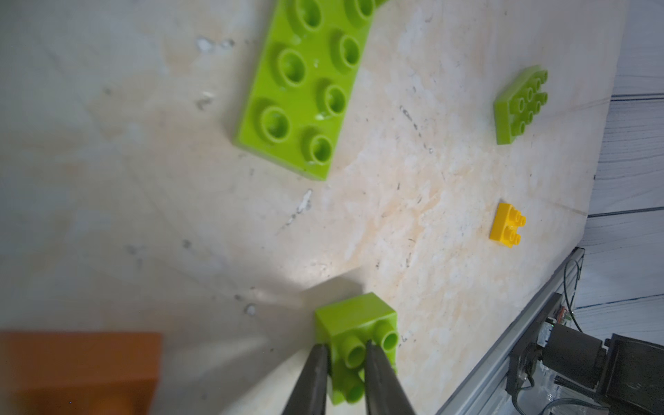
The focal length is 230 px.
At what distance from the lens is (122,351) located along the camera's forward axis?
0.188ft

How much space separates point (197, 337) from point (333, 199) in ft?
0.212

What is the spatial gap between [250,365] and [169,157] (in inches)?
2.81

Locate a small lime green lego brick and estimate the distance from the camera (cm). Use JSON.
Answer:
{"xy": [356, 316], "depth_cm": 9.5}

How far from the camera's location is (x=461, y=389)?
0.763ft

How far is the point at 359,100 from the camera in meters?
0.096

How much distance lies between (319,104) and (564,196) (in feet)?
1.374

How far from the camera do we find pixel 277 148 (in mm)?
71

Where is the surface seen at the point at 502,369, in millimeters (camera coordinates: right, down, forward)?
(199, 172, 286)

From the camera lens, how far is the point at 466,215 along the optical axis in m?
0.170

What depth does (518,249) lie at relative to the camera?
0.832 feet

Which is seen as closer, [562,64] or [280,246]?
[280,246]

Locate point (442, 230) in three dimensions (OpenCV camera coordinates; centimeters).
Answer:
(6.7, 0.7, 15.3)

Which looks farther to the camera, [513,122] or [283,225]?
[513,122]

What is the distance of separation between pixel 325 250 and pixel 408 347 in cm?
9.9

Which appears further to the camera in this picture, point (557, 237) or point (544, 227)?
point (557, 237)

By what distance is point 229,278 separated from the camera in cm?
7.7

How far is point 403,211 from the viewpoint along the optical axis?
0.410 feet
